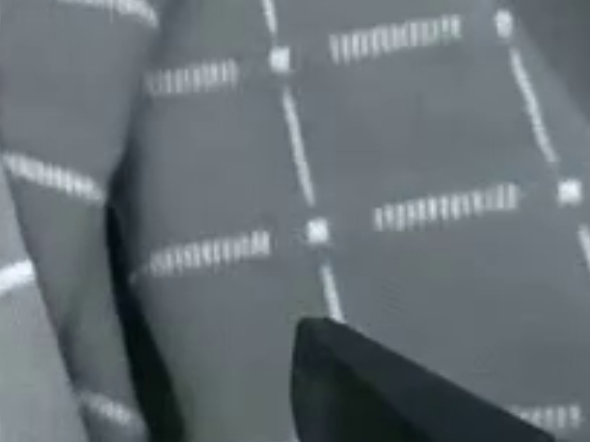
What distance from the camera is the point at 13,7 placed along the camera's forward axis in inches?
5.78

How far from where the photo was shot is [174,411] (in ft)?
0.483

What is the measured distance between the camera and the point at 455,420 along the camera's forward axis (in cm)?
8.3

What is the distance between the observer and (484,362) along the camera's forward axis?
145 mm

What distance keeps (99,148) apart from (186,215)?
0.057ft

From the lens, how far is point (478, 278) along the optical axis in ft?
0.482

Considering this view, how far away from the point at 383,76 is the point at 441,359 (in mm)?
45

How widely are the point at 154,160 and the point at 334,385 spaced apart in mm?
66

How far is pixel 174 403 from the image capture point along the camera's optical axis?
147mm

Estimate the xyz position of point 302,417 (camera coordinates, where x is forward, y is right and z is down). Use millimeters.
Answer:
(109, 0, 22)

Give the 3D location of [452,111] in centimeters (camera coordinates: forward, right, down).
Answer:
(15.4, 2.3, -1.7)

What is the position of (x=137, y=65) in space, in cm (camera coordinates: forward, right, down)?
(15.0, -2.5, -2.5)

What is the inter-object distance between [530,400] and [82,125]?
7.6 centimetres

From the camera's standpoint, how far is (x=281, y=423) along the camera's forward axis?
0.143 m

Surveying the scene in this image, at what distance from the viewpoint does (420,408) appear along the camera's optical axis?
0.281 feet

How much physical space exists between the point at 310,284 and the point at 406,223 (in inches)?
0.66

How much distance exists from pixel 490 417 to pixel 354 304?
0.061m

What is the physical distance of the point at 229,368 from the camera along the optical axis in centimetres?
14.4
